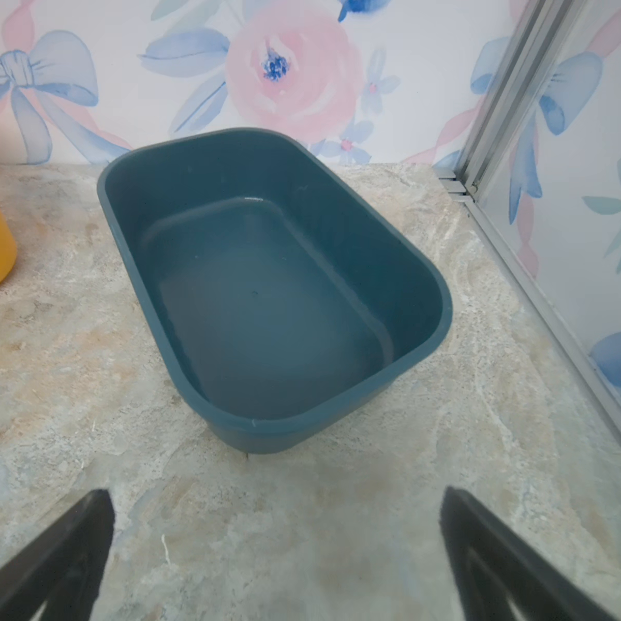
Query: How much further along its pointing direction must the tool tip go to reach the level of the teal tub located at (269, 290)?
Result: 191 mm
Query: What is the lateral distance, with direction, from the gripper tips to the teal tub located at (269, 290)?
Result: 5 mm left
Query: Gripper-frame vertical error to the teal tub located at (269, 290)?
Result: 24 mm down
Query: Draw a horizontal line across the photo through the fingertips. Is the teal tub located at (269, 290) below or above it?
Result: above
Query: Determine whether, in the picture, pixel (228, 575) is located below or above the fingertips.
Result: below
